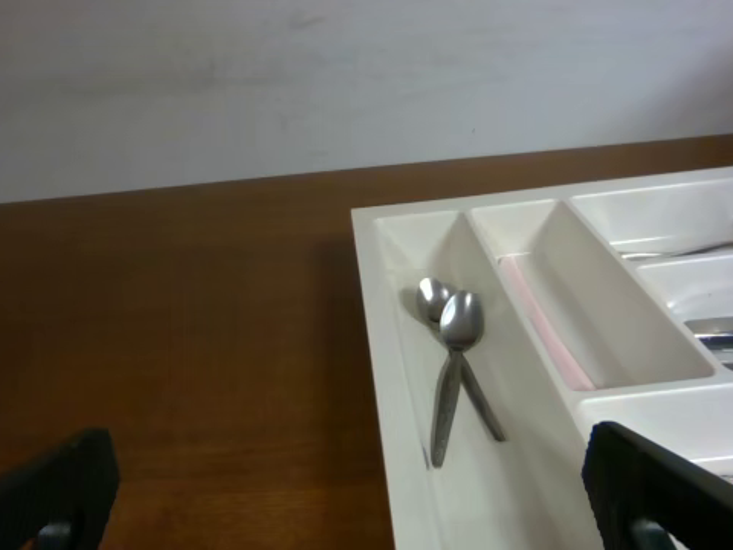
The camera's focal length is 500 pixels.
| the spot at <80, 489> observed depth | 8.2 centimetres |
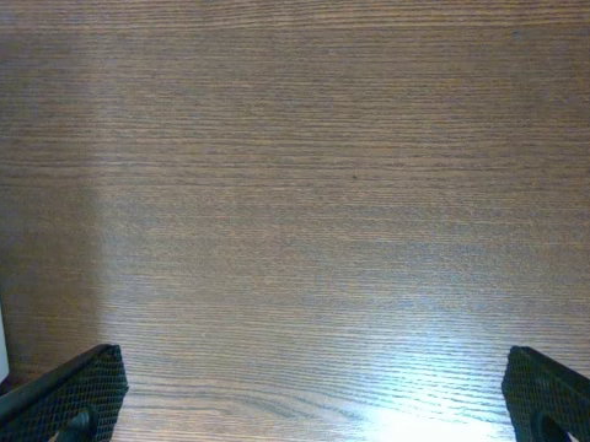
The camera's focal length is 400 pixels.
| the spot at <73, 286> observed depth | 29.9 centimetres |
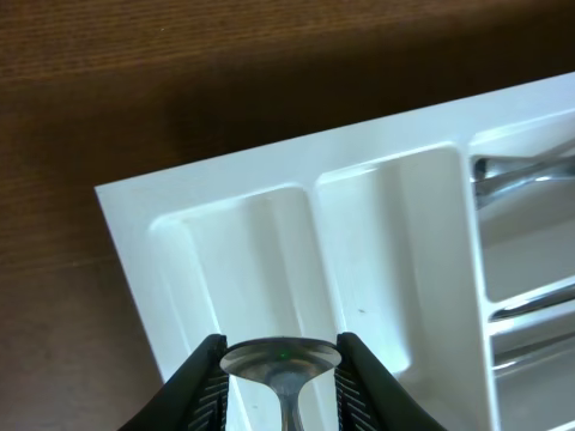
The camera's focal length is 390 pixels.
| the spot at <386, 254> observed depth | 25.2 centimetres |
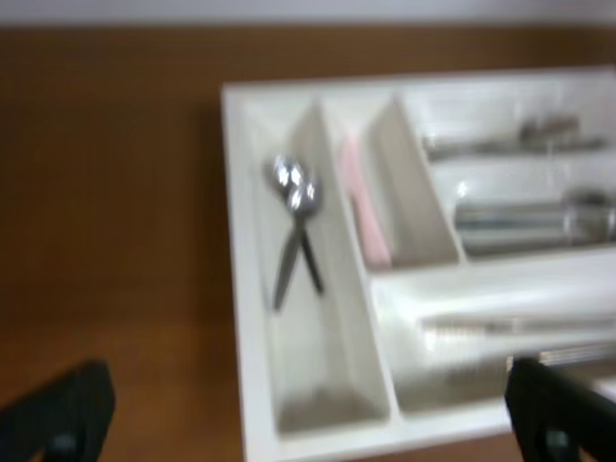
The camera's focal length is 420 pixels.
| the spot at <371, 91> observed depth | 41.9 centimetres |
